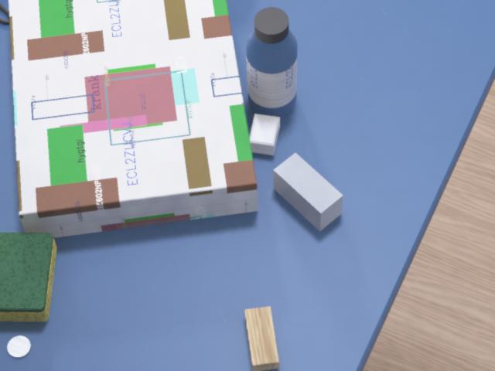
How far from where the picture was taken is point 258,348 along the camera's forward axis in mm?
1016

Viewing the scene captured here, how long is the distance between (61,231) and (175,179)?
0.11m

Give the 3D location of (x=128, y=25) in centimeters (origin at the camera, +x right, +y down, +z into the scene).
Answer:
(-11.0, -14.8, 115.0)

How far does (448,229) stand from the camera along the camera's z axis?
1.85 metres

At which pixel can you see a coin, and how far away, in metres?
(18, 346), 1.034 metres

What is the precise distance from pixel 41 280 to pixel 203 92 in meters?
0.22

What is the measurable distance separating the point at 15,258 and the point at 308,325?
25.3 cm

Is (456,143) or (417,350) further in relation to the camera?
(417,350)

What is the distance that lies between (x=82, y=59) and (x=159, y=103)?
0.09 m

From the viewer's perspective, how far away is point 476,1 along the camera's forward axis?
1215 millimetres

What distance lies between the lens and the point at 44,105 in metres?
1.10

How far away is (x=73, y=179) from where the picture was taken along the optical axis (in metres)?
1.06

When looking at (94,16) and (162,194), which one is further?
(94,16)

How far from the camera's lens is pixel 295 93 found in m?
1.14

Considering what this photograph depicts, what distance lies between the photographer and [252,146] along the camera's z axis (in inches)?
44.11

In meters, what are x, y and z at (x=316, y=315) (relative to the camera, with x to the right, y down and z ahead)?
(0.058, 0.109, 1.044)

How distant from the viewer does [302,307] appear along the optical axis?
104.9 cm

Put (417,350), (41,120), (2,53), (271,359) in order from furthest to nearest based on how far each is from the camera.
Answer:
(417,350) > (2,53) > (41,120) > (271,359)
